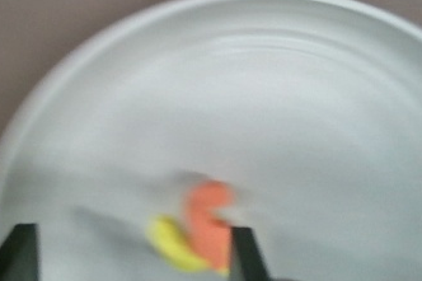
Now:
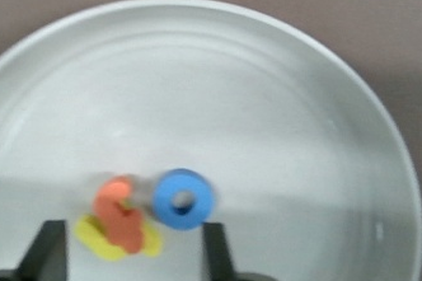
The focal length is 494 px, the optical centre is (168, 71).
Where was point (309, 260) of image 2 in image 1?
out of view
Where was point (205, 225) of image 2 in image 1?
on the gripper
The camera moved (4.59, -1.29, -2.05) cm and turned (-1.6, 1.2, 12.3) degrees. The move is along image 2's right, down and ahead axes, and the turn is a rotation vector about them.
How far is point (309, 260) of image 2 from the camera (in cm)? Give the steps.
In image 1: out of view, so can't triangulate
Estimated depth ≈ 21.4 cm
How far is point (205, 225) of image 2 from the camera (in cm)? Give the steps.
In image 1: it moves with the camera, so can't triangulate
Estimated depth ≈ 15.3 cm
